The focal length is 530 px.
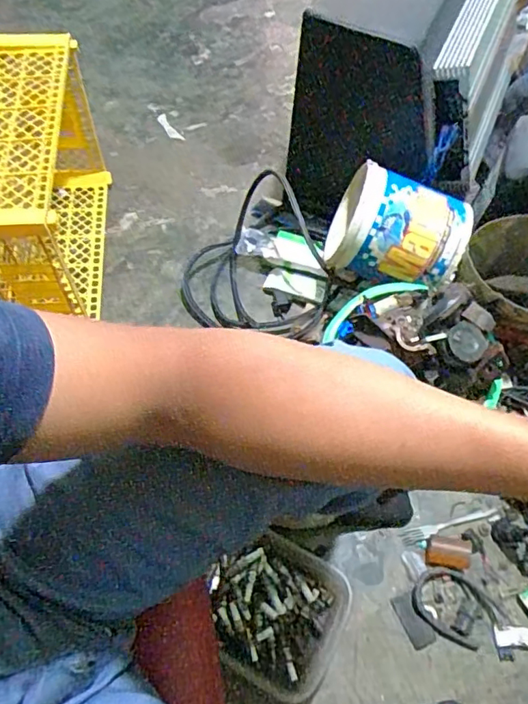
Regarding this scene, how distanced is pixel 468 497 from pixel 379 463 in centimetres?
63.8

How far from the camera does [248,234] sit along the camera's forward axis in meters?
1.030

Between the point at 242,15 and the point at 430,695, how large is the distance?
158.6 cm

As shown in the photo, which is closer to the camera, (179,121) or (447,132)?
(447,132)

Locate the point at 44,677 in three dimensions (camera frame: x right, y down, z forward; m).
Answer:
(-0.172, 0.254, 0.408)

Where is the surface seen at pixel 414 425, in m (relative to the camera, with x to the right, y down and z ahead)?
(0.082, 0.040, 0.290)

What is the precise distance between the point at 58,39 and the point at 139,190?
346 mm

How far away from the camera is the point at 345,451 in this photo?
0.299m

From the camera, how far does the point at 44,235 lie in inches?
27.27

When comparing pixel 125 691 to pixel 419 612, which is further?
pixel 419 612

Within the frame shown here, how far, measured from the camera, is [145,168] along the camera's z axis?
3.846 ft

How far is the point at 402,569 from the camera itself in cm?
79.0

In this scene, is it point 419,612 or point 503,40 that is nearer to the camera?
point 419,612

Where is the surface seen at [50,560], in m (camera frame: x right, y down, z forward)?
(-0.183, 0.179, 0.450)

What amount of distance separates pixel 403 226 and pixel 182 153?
0.587m

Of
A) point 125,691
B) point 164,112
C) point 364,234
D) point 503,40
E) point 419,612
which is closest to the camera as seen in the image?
point 125,691

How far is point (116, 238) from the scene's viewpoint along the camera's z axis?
1.055 meters

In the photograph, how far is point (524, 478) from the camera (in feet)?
0.889

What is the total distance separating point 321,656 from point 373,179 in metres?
0.720

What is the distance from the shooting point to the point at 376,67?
2.776 ft

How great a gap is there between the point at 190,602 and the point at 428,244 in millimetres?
646

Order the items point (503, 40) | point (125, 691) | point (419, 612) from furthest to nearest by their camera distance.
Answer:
point (503, 40) > point (419, 612) > point (125, 691)

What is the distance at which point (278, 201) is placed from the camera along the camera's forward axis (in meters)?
1.070
